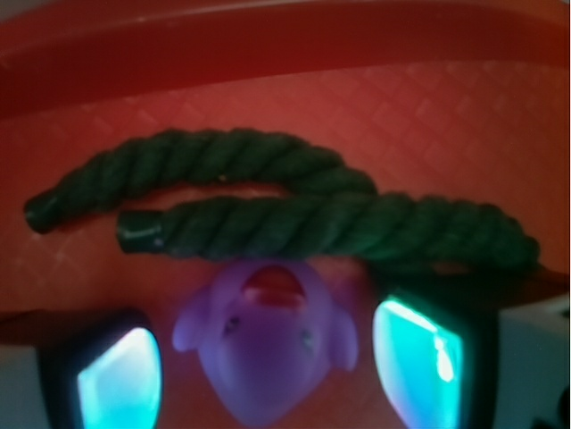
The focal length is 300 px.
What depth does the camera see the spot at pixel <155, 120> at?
About 71 millimeters
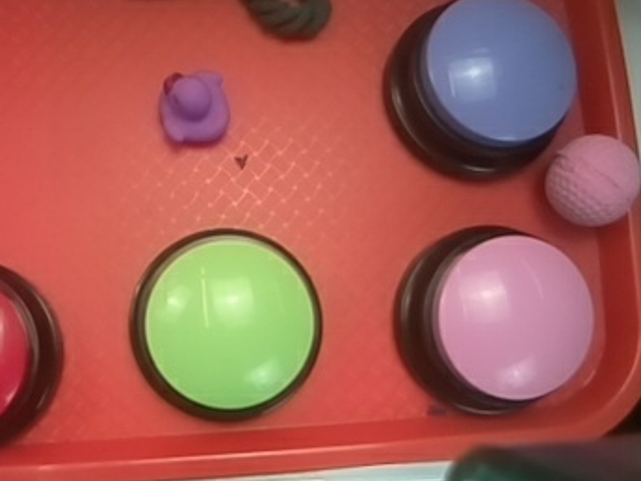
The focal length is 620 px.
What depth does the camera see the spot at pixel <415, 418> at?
About 291 millimeters
